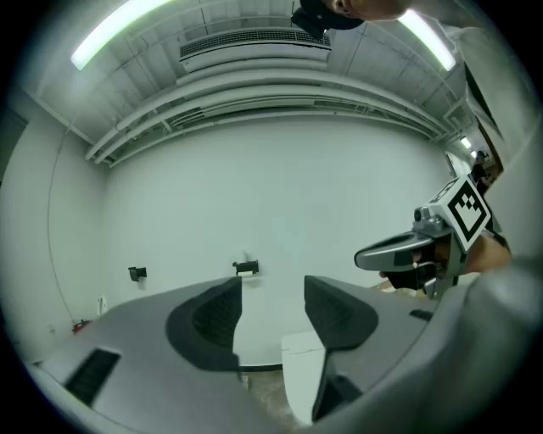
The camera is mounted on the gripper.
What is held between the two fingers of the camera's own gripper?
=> Nothing; the fingers are open
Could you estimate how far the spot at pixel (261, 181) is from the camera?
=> about 103.9 cm
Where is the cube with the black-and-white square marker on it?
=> It is on top of another handheld gripper device, on the right side of the photo.
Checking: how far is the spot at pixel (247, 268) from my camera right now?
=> about 84.5 cm
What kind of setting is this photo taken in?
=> An indoor room with white walls
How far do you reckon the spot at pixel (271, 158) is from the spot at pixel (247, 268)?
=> about 93.3 cm
